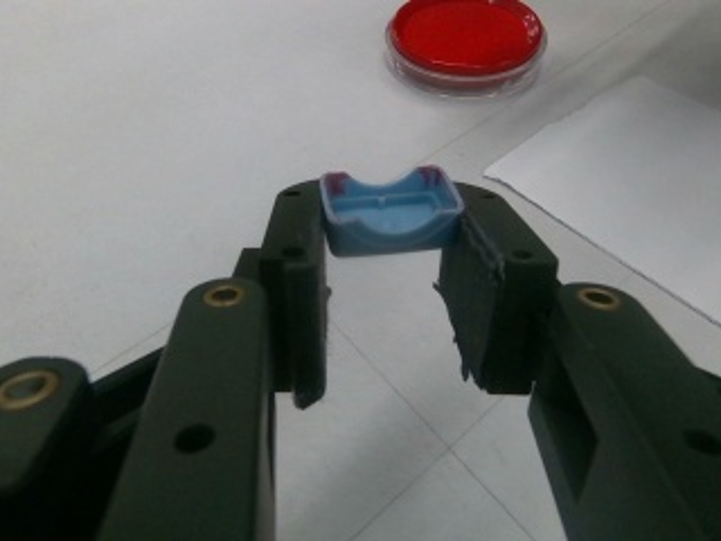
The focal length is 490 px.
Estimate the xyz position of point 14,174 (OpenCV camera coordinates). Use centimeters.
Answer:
(-15.6, -4.3, 21.6)

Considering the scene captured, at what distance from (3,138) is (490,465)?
0.257 metres

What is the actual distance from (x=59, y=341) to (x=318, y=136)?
135 mm

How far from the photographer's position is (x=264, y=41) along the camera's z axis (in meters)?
0.272

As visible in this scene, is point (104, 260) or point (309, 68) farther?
point (309, 68)

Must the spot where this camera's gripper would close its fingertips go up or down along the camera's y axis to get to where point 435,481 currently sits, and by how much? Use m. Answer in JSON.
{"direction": "down", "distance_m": 0.064}

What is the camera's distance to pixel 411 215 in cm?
8.2

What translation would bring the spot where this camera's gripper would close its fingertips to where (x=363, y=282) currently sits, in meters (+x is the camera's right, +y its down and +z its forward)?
(-0.002, 0.009, 0.071)

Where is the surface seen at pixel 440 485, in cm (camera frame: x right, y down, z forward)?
(2.3, 6.1, 13.8)

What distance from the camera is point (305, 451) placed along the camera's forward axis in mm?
145

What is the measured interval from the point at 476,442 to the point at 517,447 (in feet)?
0.038

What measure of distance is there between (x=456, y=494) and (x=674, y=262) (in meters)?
0.117

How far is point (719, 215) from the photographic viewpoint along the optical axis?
0.191 meters

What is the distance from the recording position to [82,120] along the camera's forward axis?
0.237 metres

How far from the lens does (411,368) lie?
0.522ft

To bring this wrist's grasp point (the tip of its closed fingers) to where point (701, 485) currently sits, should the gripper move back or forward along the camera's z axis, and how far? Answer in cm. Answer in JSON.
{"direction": "back", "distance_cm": 6.6}

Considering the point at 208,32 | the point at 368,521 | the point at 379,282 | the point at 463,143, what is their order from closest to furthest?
the point at 368,521, the point at 379,282, the point at 463,143, the point at 208,32

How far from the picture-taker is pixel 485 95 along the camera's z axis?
0.782ft

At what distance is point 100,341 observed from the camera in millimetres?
167

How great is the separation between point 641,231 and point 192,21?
26.6 centimetres

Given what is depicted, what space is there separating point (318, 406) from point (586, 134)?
16.9cm

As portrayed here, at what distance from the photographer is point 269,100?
24.2 cm

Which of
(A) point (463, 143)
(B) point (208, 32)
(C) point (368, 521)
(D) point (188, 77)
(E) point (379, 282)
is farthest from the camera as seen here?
(B) point (208, 32)

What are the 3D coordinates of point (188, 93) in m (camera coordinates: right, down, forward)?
(-0.088, -0.090, 0.247)

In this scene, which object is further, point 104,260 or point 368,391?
point 104,260

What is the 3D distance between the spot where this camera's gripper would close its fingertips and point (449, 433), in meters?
0.070

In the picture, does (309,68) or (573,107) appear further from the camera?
(309,68)
